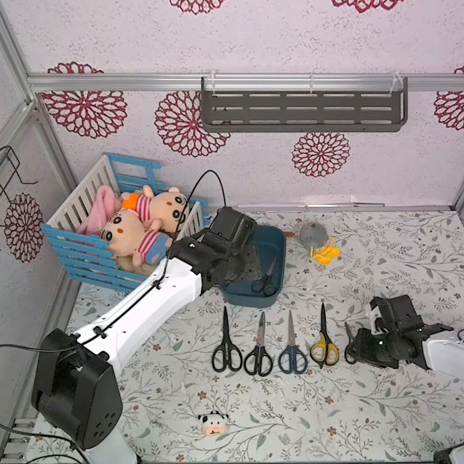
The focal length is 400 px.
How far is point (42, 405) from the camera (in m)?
0.48
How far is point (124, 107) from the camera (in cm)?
102.1
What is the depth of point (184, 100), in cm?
101.9
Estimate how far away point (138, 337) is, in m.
0.50
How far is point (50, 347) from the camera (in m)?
0.46
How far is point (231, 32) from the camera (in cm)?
88.8
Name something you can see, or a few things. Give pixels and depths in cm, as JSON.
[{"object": "small black handled scissors", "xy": [268, 289], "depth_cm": 104.8}, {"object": "blue handled scissors", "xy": [293, 358], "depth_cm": 92.7}, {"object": "black handled steel scissors", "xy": [259, 360], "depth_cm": 92.5}, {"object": "all black scissors", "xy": [226, 355], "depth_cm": 93.0}, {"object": "yellow black scissors", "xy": [323, 351], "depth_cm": 93.6}, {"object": "small cow toy", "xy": [215, 423], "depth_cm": 81.5}]
